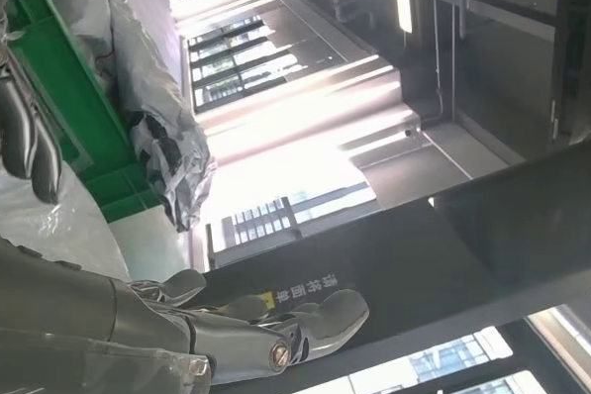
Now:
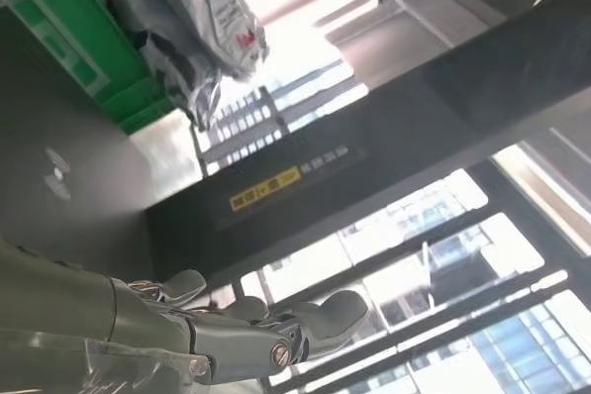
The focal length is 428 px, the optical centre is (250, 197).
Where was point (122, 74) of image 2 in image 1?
[107, 157]
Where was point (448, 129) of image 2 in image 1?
[463, 271]
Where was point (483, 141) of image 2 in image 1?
[507, 293]
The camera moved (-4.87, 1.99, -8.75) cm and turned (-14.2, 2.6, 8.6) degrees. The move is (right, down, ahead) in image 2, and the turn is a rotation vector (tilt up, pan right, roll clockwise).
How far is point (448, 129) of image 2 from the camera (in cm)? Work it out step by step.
Match in image 1: (463, 271)
Lens distortion: small
With the camera's turn undone = (463, 271) rotated by (14.2, -2.6, -8.6) degrees = (439, 134)
Disparity in x = 439 - 448 = -9 px, too small to triangulate
Depth ≈ 47.6 cm
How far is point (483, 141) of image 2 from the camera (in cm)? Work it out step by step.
Match in image 1: (507, 293)
Lens distortion: small
With the camera's turn undone = (507, 293) rotated by (14.2, -2.6, -8.6) degrees = (481, 148)
Disparity in y = 148 - 141 = 7 px, too small to triangulate
Depth ≈ 45.9 cm
